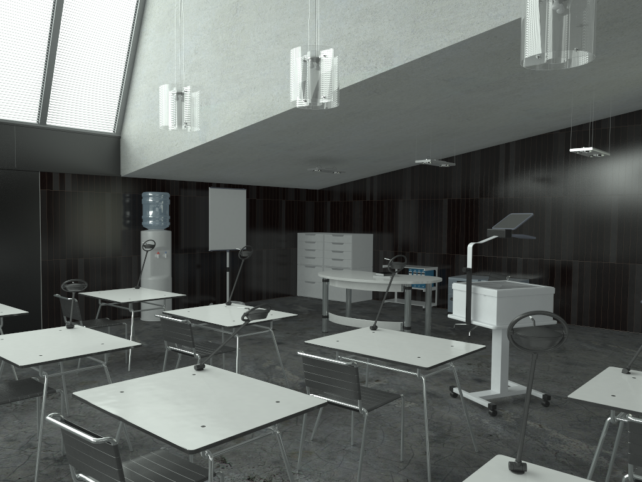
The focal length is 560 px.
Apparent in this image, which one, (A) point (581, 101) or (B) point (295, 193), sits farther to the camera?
(B) point (295, 193)

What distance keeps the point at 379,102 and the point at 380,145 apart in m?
1.90

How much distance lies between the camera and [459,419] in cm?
400

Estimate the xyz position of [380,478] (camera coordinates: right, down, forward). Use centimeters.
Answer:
(33, 132, 310)

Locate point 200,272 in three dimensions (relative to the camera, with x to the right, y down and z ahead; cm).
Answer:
(-188, 50, 870)

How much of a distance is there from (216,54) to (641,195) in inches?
215

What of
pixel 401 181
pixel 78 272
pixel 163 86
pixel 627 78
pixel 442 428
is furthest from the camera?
pixel 401 181

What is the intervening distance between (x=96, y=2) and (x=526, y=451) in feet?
22.2

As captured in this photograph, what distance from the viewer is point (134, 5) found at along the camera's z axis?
7.19 meters

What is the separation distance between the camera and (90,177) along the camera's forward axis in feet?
24.1

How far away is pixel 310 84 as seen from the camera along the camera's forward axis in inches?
151

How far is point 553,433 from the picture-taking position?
3.75 meters

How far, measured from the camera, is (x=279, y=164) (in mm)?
7998

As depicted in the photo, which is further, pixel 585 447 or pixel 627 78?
pixel 627 78

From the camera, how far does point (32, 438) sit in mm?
3601

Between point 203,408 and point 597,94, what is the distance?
18.6 ft

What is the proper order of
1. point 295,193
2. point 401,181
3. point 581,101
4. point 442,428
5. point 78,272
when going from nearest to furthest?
1. point 442,428
2. point 581,101
3. point 78,272
4. point 401,181
5. point 295,193

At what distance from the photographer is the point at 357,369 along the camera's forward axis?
2.88 m

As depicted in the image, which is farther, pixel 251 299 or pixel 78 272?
pixel 251 299

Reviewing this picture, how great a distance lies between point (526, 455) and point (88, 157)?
20.7 ft

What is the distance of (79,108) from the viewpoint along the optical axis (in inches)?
281

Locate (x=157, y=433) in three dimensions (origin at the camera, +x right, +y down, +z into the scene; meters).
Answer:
(-0.59, 0.70, 2.01)

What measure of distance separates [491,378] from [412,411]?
732 millimetres
